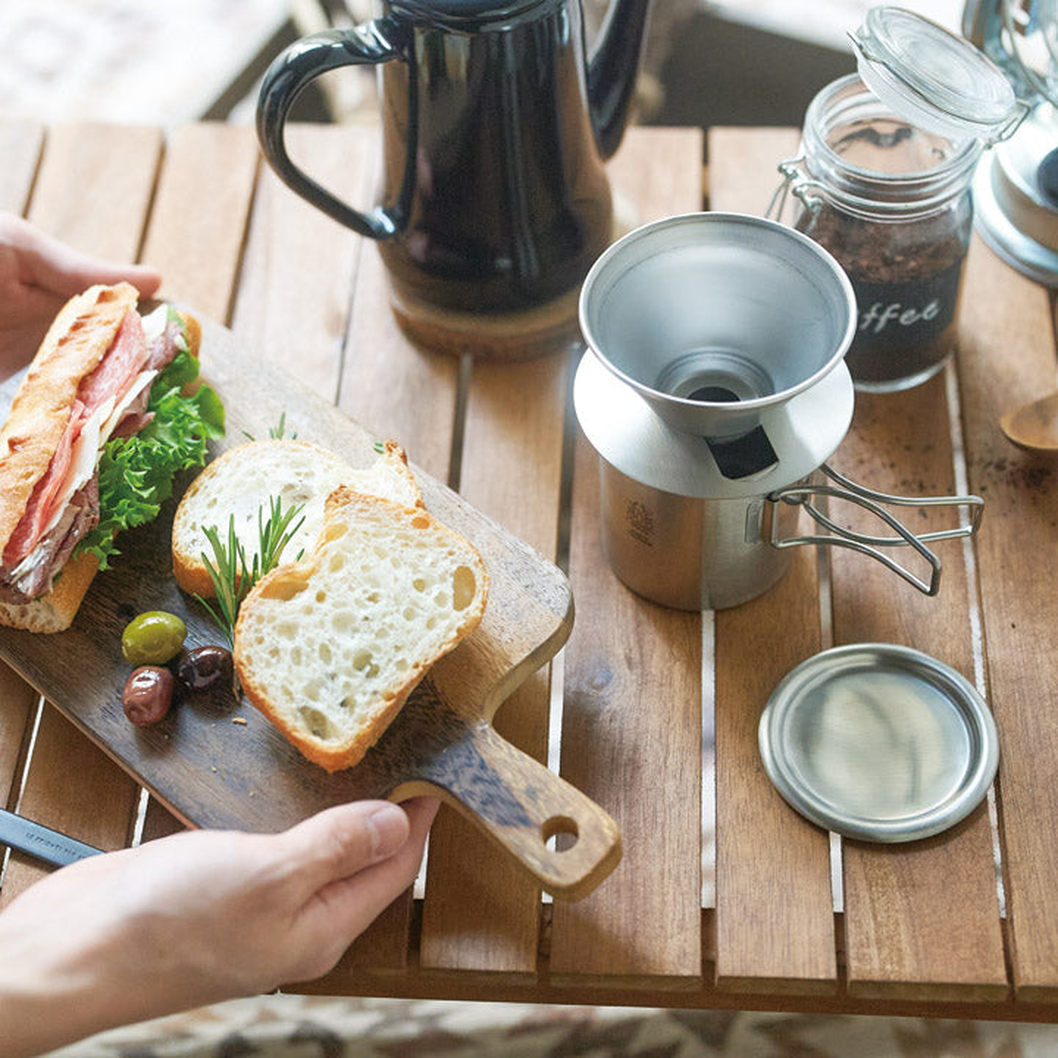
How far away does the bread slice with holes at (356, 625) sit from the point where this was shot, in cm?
70.1 cm
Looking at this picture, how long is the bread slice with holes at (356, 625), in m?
0.093 m
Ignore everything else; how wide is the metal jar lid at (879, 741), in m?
0.089 m
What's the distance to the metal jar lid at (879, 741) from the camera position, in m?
0.726 m
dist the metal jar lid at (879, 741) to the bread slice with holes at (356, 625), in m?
0.199 m
